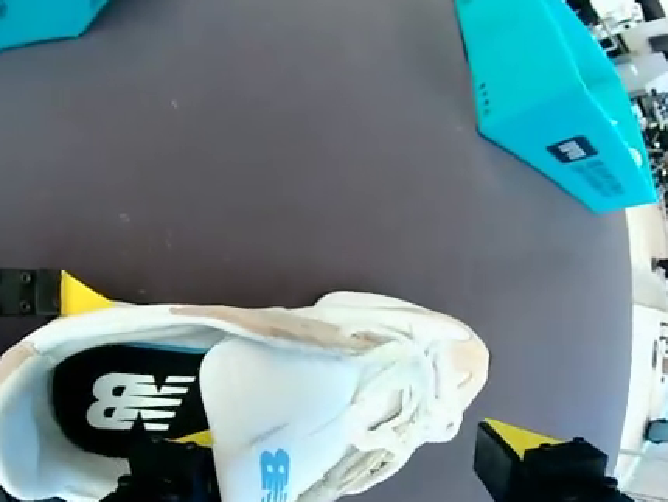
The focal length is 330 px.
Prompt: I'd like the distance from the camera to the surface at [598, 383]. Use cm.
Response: ~41.0 cm

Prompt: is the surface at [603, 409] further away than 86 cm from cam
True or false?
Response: false

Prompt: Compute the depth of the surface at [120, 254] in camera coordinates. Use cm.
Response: ~17.0 cm

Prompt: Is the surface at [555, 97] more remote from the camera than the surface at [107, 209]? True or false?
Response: true

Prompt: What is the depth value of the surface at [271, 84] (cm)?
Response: ~23.1 cm

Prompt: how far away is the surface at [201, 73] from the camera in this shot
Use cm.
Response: ~20.8 cm

